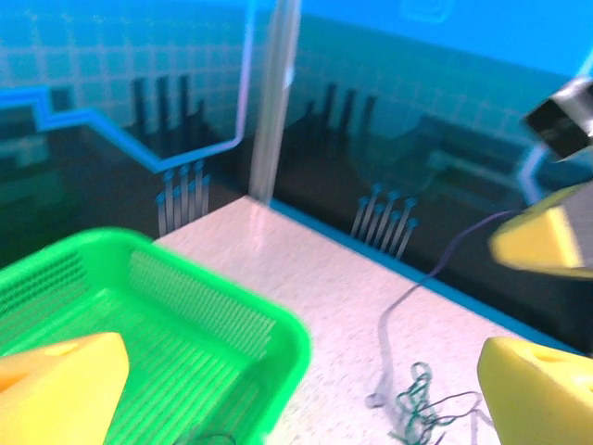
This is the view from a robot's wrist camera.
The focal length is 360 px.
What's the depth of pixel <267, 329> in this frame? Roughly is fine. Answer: The depth is 0.46m.
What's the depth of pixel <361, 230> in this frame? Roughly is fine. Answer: The depth is 0.80m.
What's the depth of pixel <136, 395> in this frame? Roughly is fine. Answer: The depth is 0.43m.
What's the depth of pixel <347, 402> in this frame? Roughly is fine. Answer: The depth is 0.47m.
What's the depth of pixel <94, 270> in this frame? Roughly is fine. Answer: The depth is 0.53m.
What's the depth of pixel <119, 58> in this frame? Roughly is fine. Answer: The depth is 0.48m.
